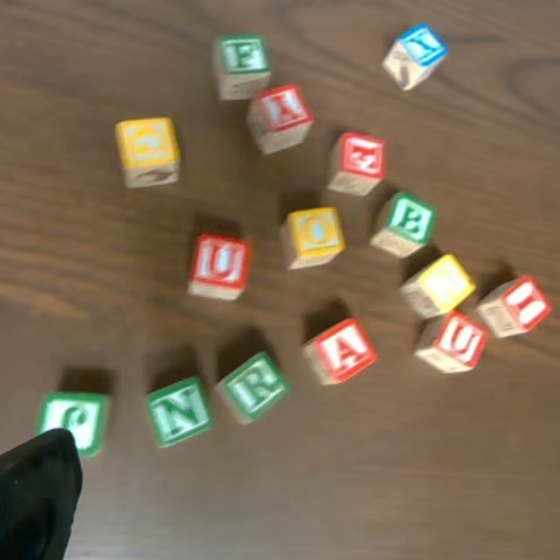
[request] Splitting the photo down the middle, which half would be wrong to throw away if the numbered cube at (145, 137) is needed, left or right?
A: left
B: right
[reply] A
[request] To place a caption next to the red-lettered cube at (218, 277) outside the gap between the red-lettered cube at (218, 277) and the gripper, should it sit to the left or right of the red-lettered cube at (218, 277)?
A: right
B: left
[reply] B
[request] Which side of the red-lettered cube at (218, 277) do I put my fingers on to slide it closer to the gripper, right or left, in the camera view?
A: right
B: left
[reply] B
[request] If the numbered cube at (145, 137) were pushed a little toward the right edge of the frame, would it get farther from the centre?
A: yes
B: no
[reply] B
